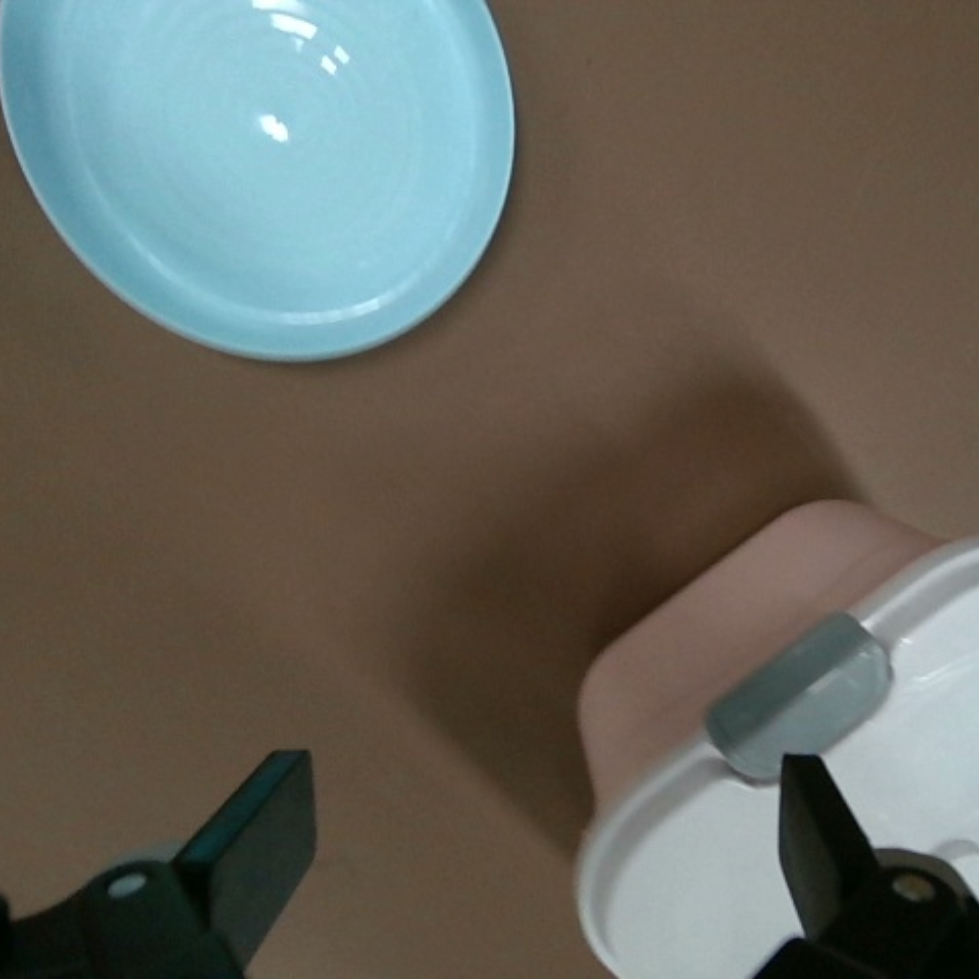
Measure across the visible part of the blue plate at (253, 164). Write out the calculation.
Real size ≈ 18.1 cm
Edges: (27, 180), (510, 180)
Size in pixels = 510 - 27 = 483 px
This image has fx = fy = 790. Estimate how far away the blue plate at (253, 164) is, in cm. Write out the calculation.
Depth = focal length * real size / size in pixels = 790 * 18.1 / 483 = 29.6 cm
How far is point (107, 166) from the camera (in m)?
0.306
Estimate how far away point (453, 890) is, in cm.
44.8
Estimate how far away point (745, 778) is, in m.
0.274
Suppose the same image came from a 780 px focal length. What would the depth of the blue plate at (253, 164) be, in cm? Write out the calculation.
Depth = focal length * real size / size in pixels = 780 * 18.1 / 483 = 29.2 cm
